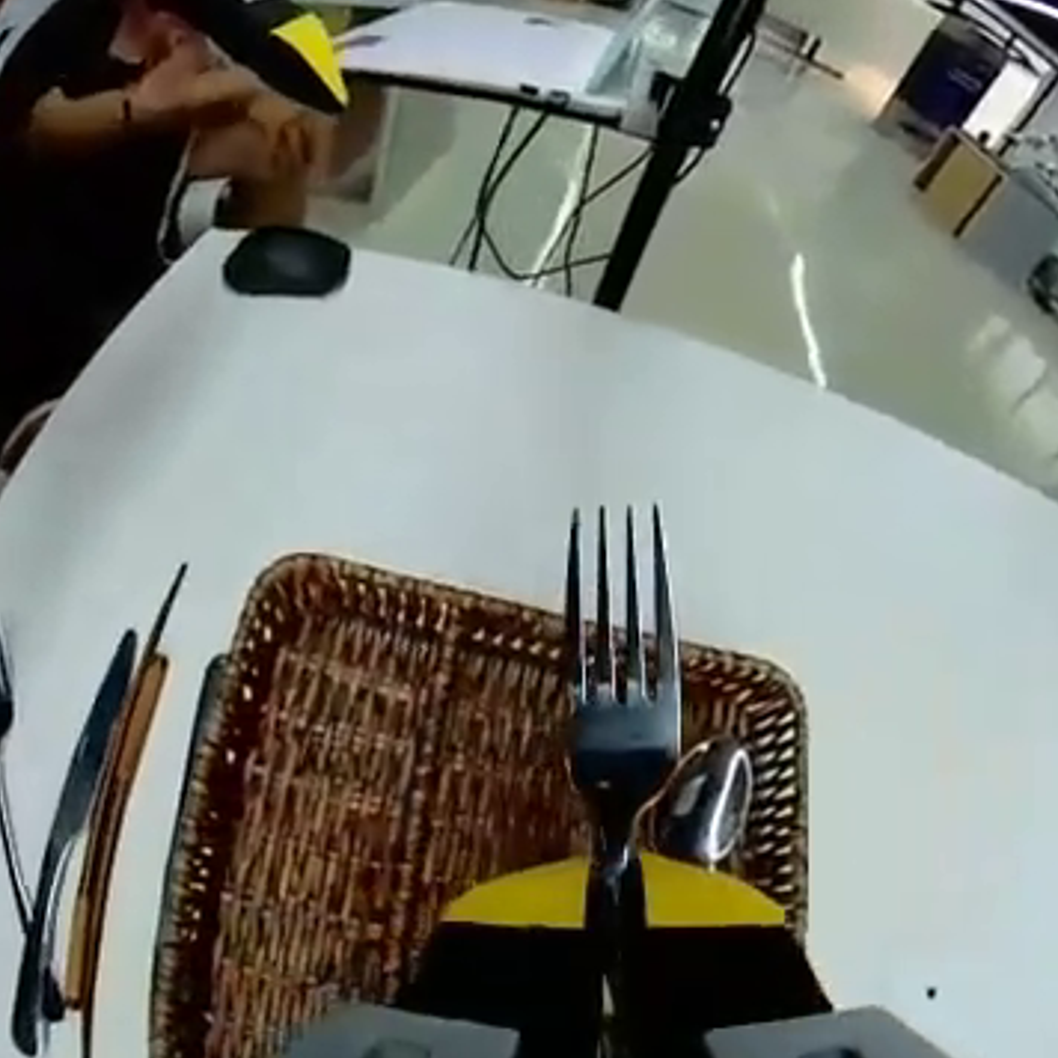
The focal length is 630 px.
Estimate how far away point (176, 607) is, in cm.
26.2
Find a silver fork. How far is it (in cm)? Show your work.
Position in the image: (625, 726)
Edges: (570, 695), (677, 690)
Size in pixels = sqrt((677 - 570)**2 + (695 - 690)**2) = 107 px
True size ~ 2.3 cm
Depth = focal length * true size / size in pixels = 630 * 2.3 / 107 = 13.5 cm
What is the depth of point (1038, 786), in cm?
38.2
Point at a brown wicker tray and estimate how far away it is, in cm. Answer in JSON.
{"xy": [375, 777], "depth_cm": 25.5}
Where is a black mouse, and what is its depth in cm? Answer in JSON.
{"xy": [283, 260], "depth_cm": 36.9}
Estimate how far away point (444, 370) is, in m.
0.389
